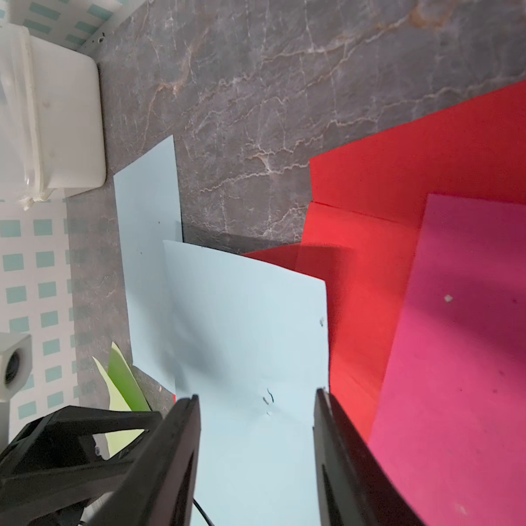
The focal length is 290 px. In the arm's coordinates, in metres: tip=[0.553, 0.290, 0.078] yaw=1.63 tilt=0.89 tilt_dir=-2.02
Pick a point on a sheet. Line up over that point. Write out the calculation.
Sheet: pixel (525, 428)
Going straight down, the gripper lands at: (347, 365)
Offset right in the picture: about 0.060 m
Offset up in the picture: about 0.001 m
Picture right, in the arm's axes = (cos(yaw), sin(yaw)) = (cos(1.63), sin(1.63)) = (-0.059, 0.998)
Picture up, in the arm's axes = (-sin(yaw), cos(yaw)) = (-0.998, -0.059)
Move = offset right * picture right + offset up * picture up = 0.060 * (-0.059, 0.998) + 0.001 * (-0.998, -0.059) = (-0.005, 0.060) m
Target = tip + move = (0.553, 0.290) + (-0.005, 0.060) = (0.548, 0.350) m
Length of the move = sqrt((-0.005)^2 + 0.060^2) = 0.060 m
Already lined up (within 0.02 m)? 0.060 >= 0.02, so no
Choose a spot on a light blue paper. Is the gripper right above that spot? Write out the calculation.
Light blue paper: pixel (145, 181)
Going straight down, the gripper lands at: (347, 365)
Offset right in the picture: about -0.212 m
Offset up in the picture: about 0.101 m
Picture right, in the arm's axes = (cos(yaw), sin(yaw)) = (cos(1.63), sin(1.63)) = (-0.059, 0.998)
Picture up, in the arm's axes = (-sin(yaw), cos(yaw)) = (-0.998, -0.059)
Move = offset right * picture right + offset up * picture up = -0.212 * (-0.059, 0.998) + 0.101 * (-0.998, -0.059) = (-0.088, -0.218) m
Target = tip + move = (0.553, 0.290) + (-0.088, -0.218) = (0.465, 0.072) m
Length of the move = sqrt((-0.088)^2 + (-0.218)^2) = 0.235 m
Lined up (within 0.02 m)? 0.235 >= 0.02, so no
